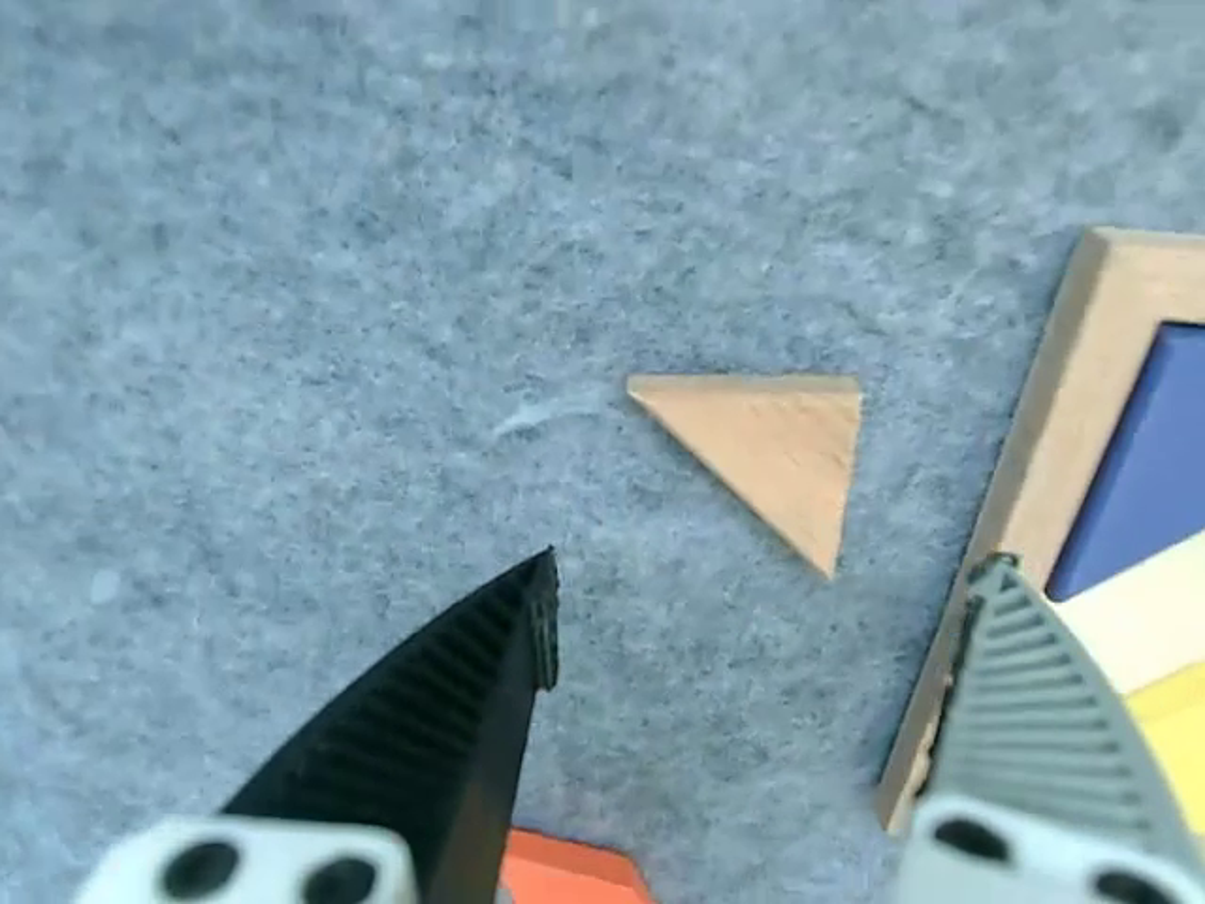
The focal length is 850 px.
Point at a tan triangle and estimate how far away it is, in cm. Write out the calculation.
Location: (776, 437)
Edges: (725, 482), (823, 377)
Size in the image = √((823 - 725)² + (482 - 377)²) = 144 px
Physical size ≈ 2.1 cm
Distance from the camera = focal length × physical size / size in the image = 850 × 2.1 / 144 = 12.4 cm
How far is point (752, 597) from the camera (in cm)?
15.4
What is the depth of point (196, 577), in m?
0.157
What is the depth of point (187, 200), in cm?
12.3
